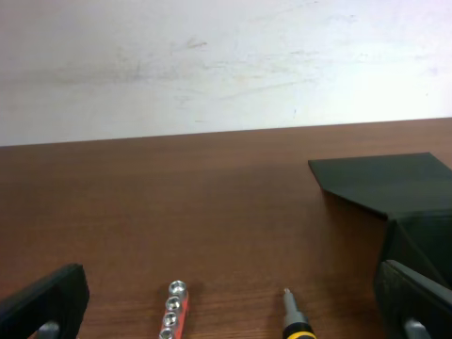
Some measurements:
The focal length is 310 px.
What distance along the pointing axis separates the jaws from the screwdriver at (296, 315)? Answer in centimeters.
~9.7 centimeters.
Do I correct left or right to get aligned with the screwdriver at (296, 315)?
Right.
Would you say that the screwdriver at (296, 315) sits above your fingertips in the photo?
No.
